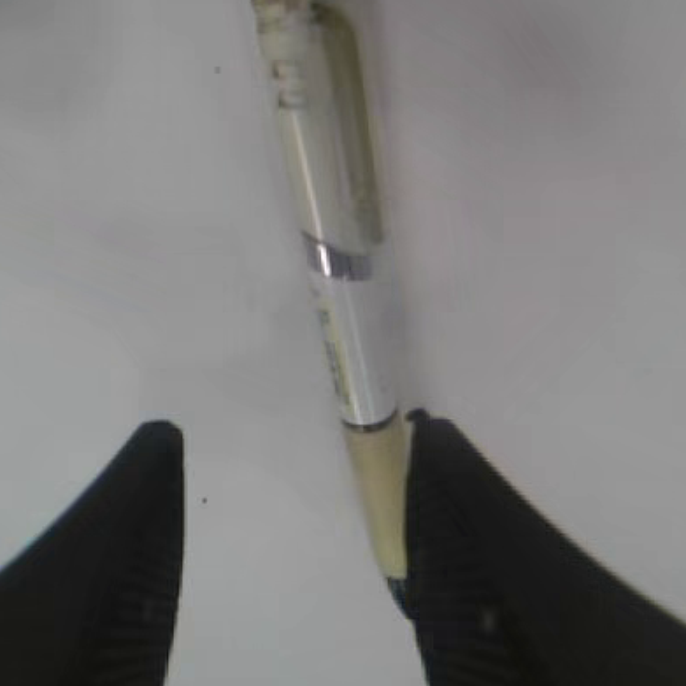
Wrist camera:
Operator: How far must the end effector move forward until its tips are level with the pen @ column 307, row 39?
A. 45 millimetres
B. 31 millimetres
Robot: A. 45 millimetres
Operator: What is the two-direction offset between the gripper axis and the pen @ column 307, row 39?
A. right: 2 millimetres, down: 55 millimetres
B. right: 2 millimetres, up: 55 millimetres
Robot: B. right: 2 millimetres, up: 55 millimetres
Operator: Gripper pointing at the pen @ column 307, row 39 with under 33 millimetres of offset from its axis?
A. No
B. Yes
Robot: A. No
